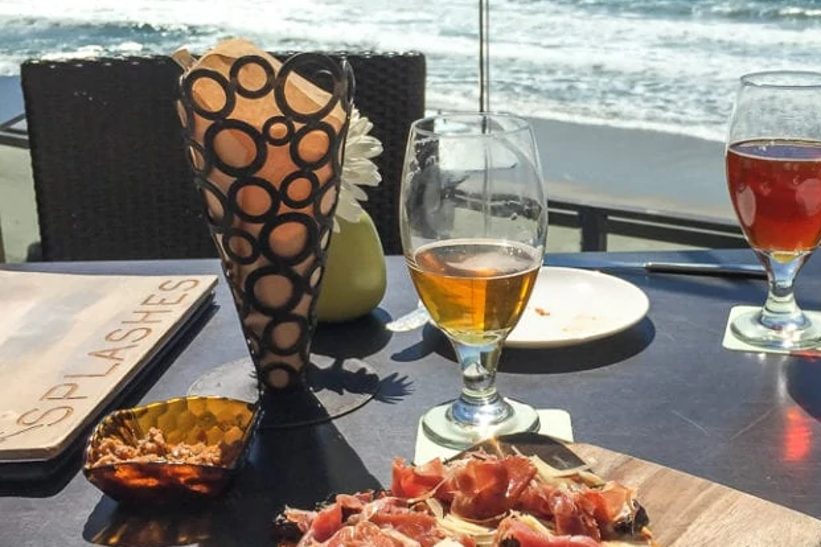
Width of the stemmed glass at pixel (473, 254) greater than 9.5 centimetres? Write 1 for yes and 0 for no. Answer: 0
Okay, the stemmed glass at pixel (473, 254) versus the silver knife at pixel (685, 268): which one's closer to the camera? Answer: the stemmed glass
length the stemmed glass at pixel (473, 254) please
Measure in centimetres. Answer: 17.2 centimetres
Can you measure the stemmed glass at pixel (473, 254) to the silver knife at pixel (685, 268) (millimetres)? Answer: 323 millimetres
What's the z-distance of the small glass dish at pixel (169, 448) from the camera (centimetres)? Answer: 82.0 centimetres
